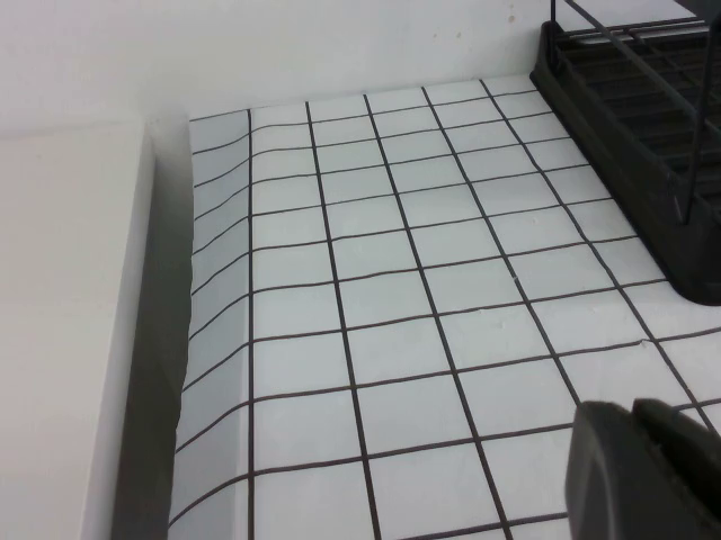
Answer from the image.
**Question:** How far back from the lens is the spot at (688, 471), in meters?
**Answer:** 0.09 m.

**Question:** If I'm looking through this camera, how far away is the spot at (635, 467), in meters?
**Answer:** 0.09 m.

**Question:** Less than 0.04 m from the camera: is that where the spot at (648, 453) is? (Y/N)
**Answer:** N.

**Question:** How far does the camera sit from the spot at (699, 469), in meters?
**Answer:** 0.09 m.

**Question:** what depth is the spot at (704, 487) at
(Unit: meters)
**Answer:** 0.09 m.

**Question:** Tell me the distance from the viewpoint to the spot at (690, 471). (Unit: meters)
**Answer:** 0.09 m.

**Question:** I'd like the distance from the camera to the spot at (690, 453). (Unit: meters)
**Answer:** 0.09 m.

